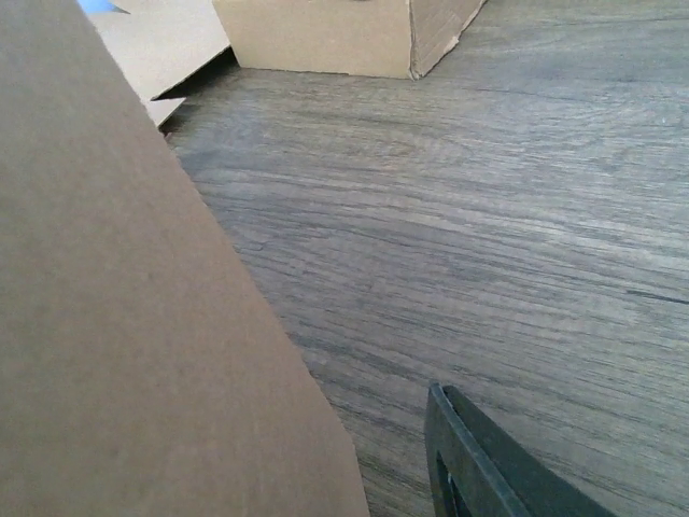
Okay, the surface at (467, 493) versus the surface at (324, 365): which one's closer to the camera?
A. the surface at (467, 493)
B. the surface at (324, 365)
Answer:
A
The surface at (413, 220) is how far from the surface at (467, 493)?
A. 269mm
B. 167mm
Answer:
B
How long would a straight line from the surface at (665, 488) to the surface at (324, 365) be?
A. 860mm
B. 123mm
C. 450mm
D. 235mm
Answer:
B
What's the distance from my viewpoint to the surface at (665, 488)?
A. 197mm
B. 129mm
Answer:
B
